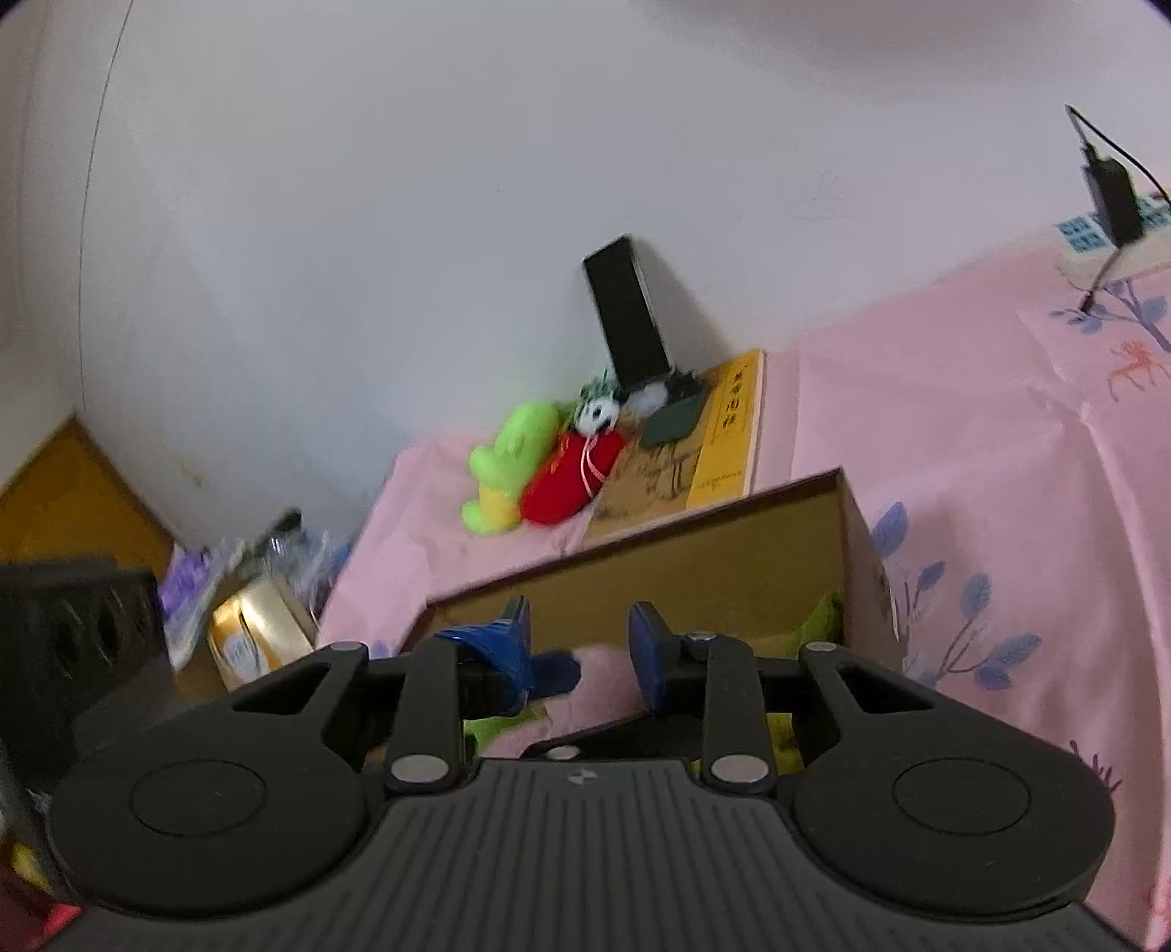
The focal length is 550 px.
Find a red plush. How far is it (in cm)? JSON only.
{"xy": [567, 480], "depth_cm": 61.2}
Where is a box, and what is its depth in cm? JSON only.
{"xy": [746, 570], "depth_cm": 28.1}
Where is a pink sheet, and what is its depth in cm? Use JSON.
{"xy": [1002, 441], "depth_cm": 28.2}
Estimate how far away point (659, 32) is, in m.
0.39
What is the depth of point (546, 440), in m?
0.70
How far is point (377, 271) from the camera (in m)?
0.69
